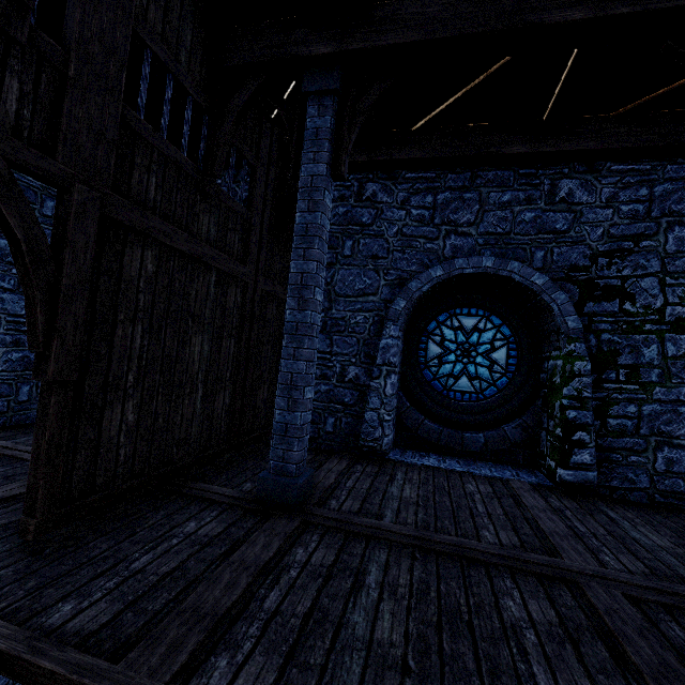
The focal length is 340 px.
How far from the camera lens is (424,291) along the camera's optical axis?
255 inches

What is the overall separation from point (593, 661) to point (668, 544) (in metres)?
2.88

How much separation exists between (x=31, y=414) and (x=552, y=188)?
10588 mm

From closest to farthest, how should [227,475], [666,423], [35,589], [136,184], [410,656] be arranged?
[410,656], [35,589], [136,184], [227,475], [666,423]

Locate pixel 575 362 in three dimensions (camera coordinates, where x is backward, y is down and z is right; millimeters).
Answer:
(-5637, 326, 3831)

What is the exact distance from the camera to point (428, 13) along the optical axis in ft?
12.5

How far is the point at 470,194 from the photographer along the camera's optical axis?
21.3 ft

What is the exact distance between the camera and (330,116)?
426cm

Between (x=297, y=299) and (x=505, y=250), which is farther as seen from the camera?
(x=505, y=250)

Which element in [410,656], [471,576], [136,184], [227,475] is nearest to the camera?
[410,656]

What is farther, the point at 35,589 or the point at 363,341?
the point at 363,341

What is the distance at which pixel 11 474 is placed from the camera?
430cm

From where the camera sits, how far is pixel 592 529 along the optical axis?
169 inches

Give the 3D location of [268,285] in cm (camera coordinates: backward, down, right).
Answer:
(-634, -106, -138)

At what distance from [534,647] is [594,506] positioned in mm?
3683

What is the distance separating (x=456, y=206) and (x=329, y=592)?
251 inches

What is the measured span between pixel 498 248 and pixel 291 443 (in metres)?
5.04

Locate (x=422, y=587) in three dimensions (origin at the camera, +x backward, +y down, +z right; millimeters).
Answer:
(-2873, 2052, 669)

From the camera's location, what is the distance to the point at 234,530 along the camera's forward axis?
348 cm

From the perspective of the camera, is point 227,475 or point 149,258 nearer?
point 149,258

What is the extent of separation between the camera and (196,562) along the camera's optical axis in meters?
2.91

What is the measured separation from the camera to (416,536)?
3.63m

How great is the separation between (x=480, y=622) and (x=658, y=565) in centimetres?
251
